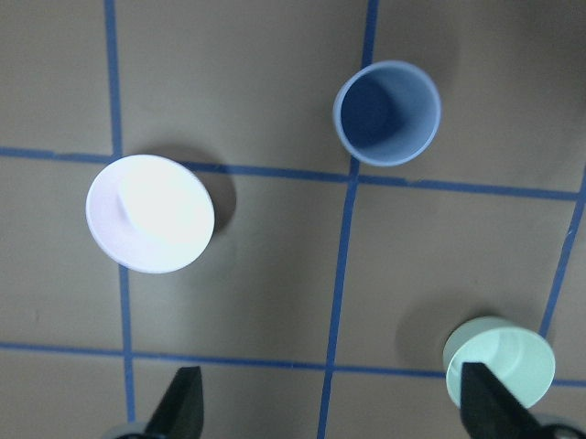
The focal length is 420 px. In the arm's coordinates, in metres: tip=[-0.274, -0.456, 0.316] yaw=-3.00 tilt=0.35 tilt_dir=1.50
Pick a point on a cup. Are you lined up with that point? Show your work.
Cup: pixel (519, 357)
Going straight down, the gripper lands at: (329, 144)
Gap right in the image: about 0.234 m
Gap up in the image: about -0.249 m
Image right, in the arm's axes = (cos(yaw), sin(yaw)) = (cos(-3.00), sin(-3.00)) = (-0.990, -0.141)
Image up, in the arm's axes = (-sin(yaw), cos(yaw)) = (0.141, -0.990)
Move = gap right * image right + gap up * image up = 0.234 * (-0.990, -0.141) + (-0.249) * (0.141, -0.990) = (-0.267, 0.214) m
Target = tip + move = (-0.274, -0.456) + (-0.267, 0.214) = (-0.541, -0.242) m
Length of the move = sqrt((-0.267)^2 + 0.214^2) = 0.342 m
Lined up (within 0.02 m)? 0.342 >= 0.02, so no
